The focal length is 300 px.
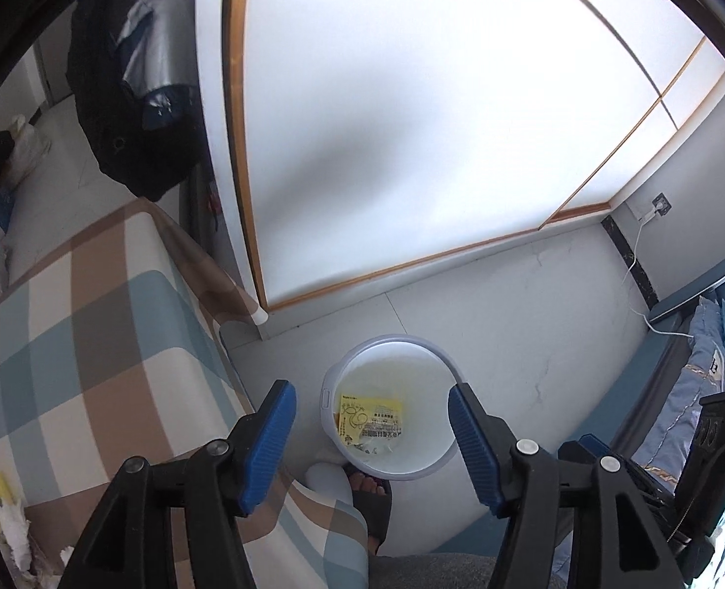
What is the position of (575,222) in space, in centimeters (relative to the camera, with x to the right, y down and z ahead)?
(79.5, -28.5, 91.5)

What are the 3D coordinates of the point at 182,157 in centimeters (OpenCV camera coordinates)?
(-24.7, -19.3, 33.5)

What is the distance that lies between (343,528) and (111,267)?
345 mm

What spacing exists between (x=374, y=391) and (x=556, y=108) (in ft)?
1.910

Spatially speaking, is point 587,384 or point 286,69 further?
point 587,384

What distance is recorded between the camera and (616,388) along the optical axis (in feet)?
2.208

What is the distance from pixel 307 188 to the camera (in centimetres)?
29.7

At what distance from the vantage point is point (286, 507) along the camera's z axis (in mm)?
210

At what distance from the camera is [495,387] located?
0.659 meters

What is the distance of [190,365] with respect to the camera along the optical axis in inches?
6.83

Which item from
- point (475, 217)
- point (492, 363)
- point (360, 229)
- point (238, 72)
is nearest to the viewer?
point (238, 72)

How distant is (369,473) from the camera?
1.099 ft

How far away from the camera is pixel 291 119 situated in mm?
211

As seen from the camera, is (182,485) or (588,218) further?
(588,218)

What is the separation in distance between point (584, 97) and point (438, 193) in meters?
0.291

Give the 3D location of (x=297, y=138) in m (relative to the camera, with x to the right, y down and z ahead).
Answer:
(-0.056, -0.134, 0.231)

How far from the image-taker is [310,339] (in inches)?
24.79

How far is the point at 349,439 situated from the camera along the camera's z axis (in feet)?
1.694

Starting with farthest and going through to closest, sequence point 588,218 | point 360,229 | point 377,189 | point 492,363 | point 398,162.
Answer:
point 588,218
point 492,363
point 360,229
point 377,189
point 398,162

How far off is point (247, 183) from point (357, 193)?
0.441 ft

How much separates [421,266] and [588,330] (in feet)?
2.235

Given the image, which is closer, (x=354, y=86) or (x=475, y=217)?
(x=354, y=86)

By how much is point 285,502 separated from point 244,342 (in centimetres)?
42.0
